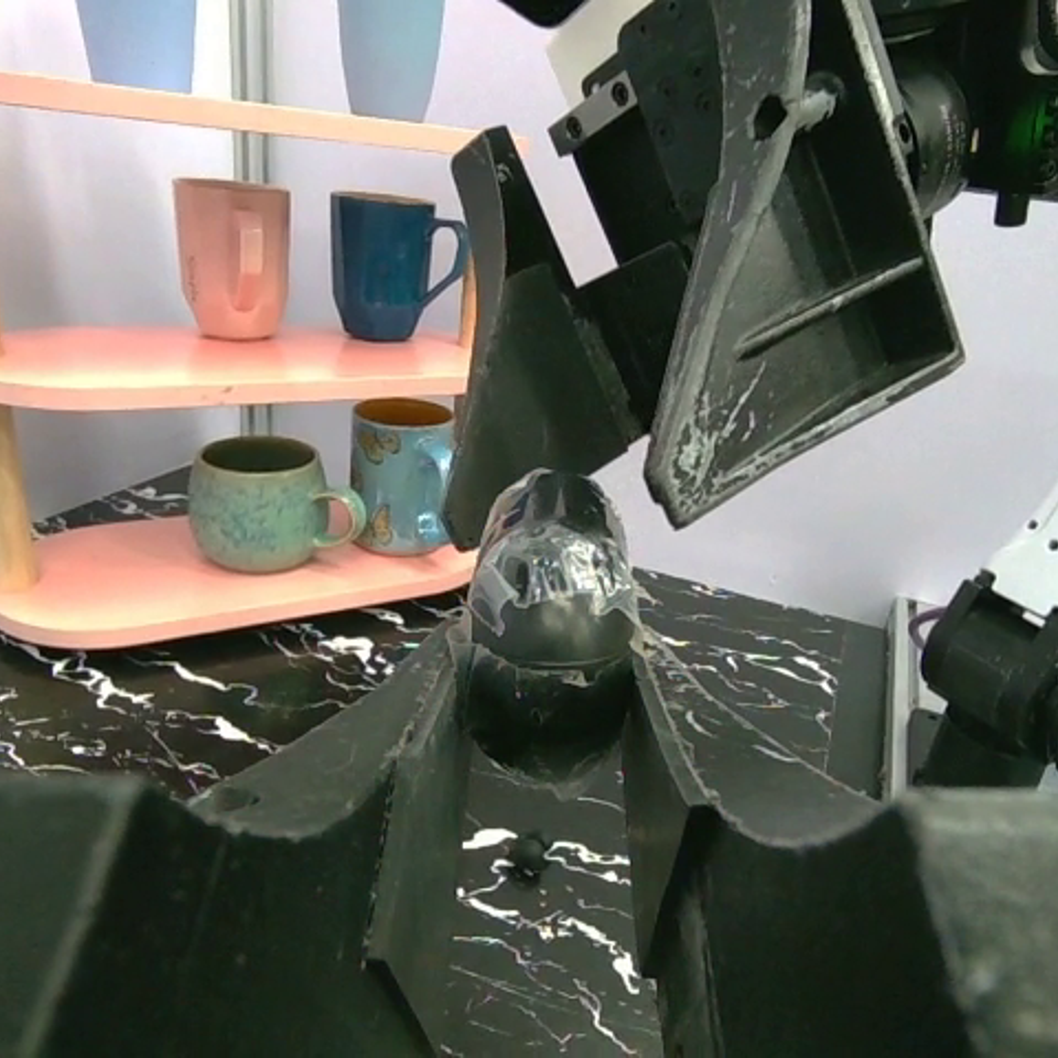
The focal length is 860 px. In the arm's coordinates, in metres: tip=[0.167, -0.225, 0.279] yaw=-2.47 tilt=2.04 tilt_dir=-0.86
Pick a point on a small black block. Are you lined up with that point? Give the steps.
Small black block: pixel (552, 585)
Going straight down, the gripper lands at: (543, 648)
Error right in the image ≈ 0.000 m
Error up in the image ≈ -0.029 m (as if seen from straight overhead; perspective puts the point's pixel above the landing spot)
Image right, in the arm's axes = (cos(yaw), sin(yaw)) = (cos(-2.47), sin(-2.47)) = (-0.783, -0.622)
Image up, in the arm's axes = (-sin(yaw), cos(yaw)) = (0.622, -0.783)
Move = error right * image right + error up * image up = 0.000 * (-0.783, -0.622) + (-0.029) * (0.622, -0.783) = (-0.018, 0.023) m
Target = tip + move = (0.167, -0.225) + (-0.018, 0.023) = (0.149, -0.202) m
Length of the move = sqrt((-0.018)^2 + 0.023^2) = 0.029 m
Lined up (within 0.02 m)? 0.029 >= 0.02, so no
